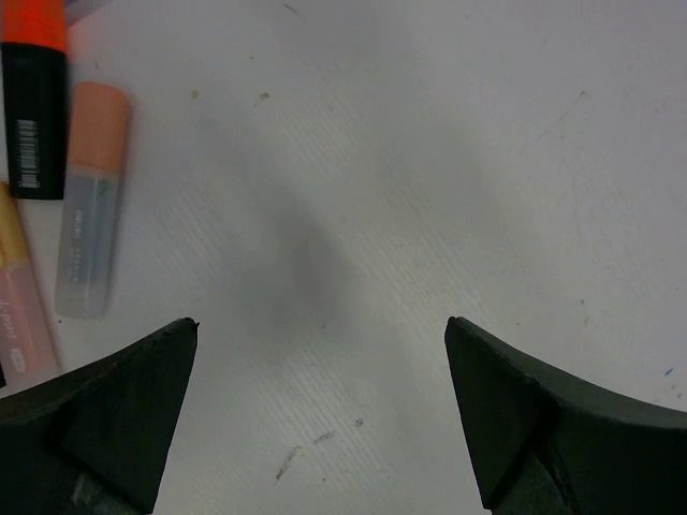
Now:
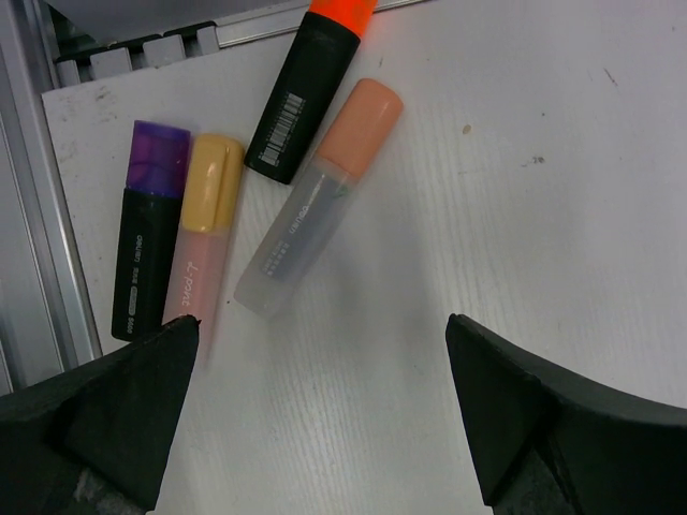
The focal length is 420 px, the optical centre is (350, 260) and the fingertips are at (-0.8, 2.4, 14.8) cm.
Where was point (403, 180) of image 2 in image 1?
[160, 156]
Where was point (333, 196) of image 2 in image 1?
[98, 193]
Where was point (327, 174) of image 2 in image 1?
[83, 176]
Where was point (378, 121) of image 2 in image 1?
[108, 115]
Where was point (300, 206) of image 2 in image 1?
[74, 212]
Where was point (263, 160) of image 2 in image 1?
[25, 186]
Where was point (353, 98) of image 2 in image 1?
[76, 104]
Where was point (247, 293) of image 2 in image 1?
[65, 305]
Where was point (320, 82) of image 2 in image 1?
[44, 101]
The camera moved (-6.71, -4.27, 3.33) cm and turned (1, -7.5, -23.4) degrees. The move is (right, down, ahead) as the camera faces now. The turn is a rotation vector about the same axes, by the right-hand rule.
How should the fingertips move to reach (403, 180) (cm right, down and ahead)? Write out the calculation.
Match in image 1: (160, 156)
Lens distortion: small
Corrected for the turn = (160, 156) rotated by (-1, 7.5, 23.4) degrees = (274, 115)
Parallax in x = 274 - 403 = -129 px
Pixels from centre = 274 - 350 = -76 px
Depth = (focal length * move right - pixels from centre * move ahead) / parallax = (420 * (-6.71) - (-76) * 3.33) / (-129) = (-2818.2 - (-253.08)) / (-129) = -2565.12 / (-129) = 19.9 cm
Right of the camera = (x - centre x) * depth / focal length = (403 - 350) * 19.9 / 420 = 2.5 cm
Down from the camera = (y - centre y) * depth / focal length = (180 - 260) * 19.9 / 420 = -3.8 cm
Offset = (right, down, depth) - fingertips = (2.5, -3.8, 19.9) - (-0.8, 2.4, 14.8) = (3.3, -6.2, 5.1) cm
Would the fingertips close on that exact spot? no
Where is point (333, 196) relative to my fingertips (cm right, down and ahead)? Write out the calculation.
Match in image 1: (98, 193)
Lens distortion: small
Corrected for the turn = (98, 193) rotated by (-1, 7.5, 23.4) degrees = (209, 126)
Parallax in x = 209 - 333 = -124 px
Pixels from centre = 209 - 350 = -141 px
Depth = (focal length * move right - pixels from centre * move ahead) / parallax = (420 * (-6.71) - (-141) * 3.33) / (-124) = (-2818.2 - (-469.53)) / (-124) = -2348.67 / (-124) = 18.9 cm
Right of the camera = (x - centre x) * depth / focal length = (333 - 350) * 18.9 / 420 = -0.8 cm
Down from the camera = (y - centre y) * depth / focal length = (196 - 260) * 18.9 / 420 = -2.9 cm
Offset = (right, down, depth) - fingertips = (-0.8, -2.9, 18.9) - (-0.8, 2.4, 14.8) = (0.0, -5.3, 4.1) cm
Would the fingertips close on that exact spot? no
